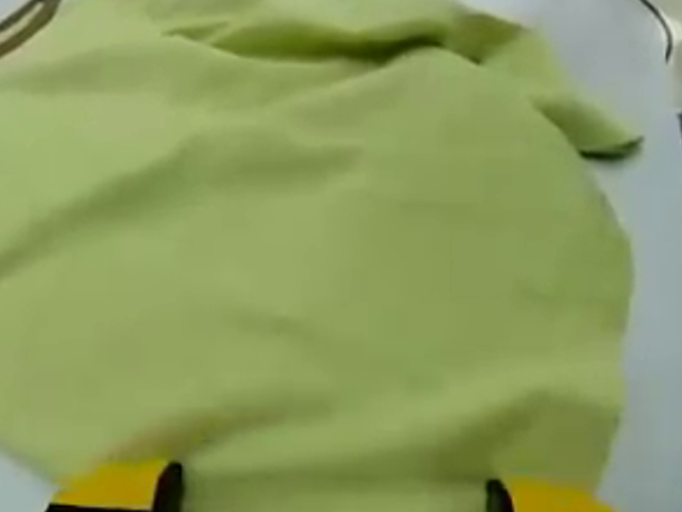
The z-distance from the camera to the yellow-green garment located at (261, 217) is 17.5 cm.
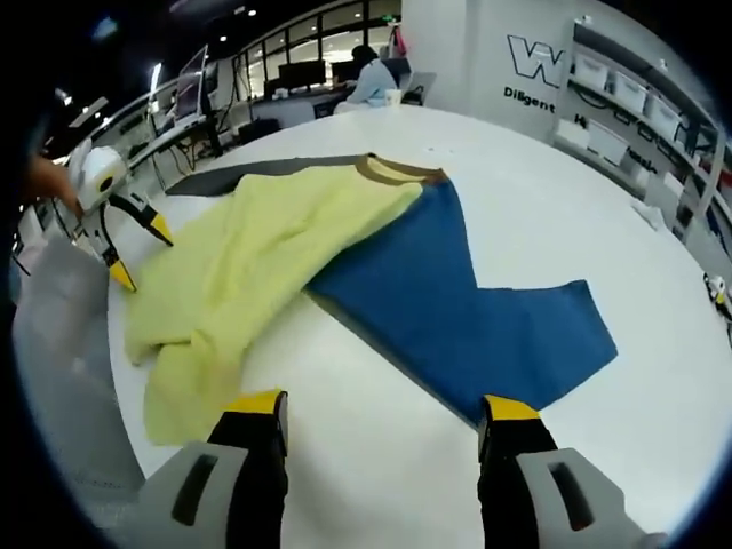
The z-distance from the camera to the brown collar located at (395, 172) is 31.9 cm.
